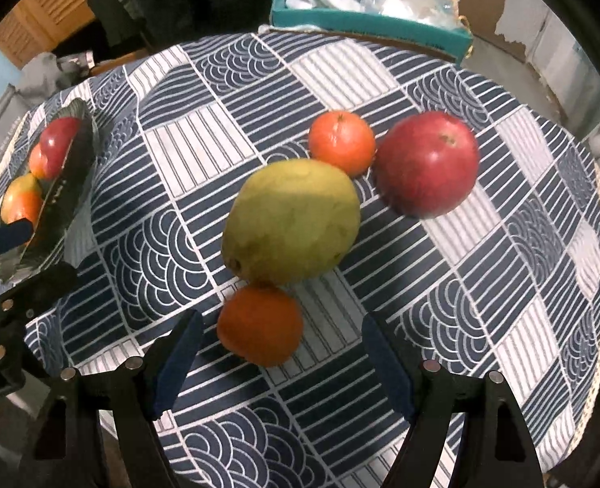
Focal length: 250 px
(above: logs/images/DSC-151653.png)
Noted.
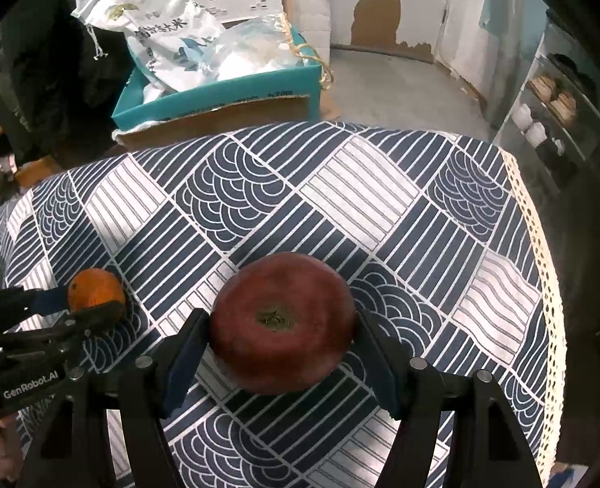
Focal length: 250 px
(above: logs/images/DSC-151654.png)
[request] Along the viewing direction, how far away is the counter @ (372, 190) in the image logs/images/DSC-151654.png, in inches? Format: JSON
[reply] {"value_in": 7.3}
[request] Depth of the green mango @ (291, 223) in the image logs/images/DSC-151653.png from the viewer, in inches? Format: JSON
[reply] {"value_in": 4.1}
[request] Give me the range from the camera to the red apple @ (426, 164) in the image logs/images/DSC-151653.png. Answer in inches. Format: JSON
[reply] {"value_in": 4.8}
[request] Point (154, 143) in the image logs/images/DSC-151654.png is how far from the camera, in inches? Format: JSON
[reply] {"value_in": 13.9}
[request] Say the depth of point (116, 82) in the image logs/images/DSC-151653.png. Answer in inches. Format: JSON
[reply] {"value_in": 8.3}
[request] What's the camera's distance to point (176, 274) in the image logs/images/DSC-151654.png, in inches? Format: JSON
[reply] {"value_in": 6.5}
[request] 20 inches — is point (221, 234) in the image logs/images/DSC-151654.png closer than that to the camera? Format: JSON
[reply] {"value": true}
